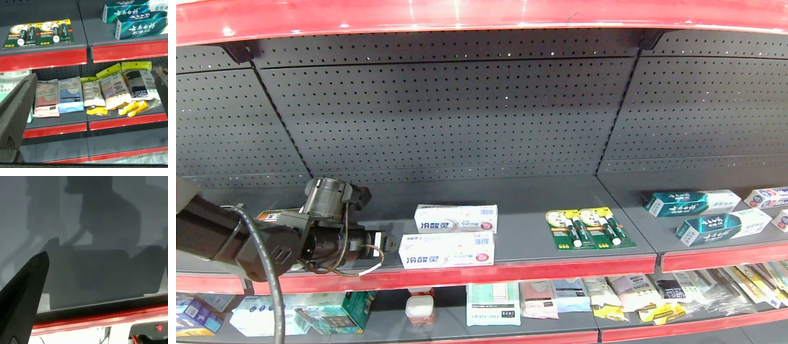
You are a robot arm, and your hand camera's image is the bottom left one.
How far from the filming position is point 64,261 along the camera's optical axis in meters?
0.165

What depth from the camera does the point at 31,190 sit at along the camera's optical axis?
16.9 centimetres

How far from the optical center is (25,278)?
0.346 feet

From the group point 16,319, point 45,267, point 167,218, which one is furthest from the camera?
point 167,218

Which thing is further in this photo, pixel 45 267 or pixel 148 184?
pixel 148 184

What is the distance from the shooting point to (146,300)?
163 millimetres

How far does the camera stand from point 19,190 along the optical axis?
17.0cm

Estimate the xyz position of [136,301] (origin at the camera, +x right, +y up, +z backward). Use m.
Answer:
(0.044, -0.035, -0.162)

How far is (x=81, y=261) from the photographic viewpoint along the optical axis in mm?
164

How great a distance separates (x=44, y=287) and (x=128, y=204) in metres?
0.097

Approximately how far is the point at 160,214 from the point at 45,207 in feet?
0.314

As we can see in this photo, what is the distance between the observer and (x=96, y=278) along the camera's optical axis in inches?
6.42

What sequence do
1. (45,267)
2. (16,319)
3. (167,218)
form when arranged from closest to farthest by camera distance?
(16,319) → (45,267) → (167,218)

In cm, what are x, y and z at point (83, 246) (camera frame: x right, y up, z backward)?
(0.0, 1.1, -16.5)

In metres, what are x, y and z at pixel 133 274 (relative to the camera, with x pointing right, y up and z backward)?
(0.042, -0.012, -0.161)

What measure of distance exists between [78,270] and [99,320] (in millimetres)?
46

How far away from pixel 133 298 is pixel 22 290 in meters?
0.095

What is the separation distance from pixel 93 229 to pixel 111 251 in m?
0.024

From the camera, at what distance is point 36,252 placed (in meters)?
0.167

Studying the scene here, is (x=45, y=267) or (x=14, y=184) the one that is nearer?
(x=45, y=267)

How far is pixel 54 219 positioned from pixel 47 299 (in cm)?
6.5

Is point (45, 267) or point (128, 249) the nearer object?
point (45, 267)

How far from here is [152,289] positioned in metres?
0.160
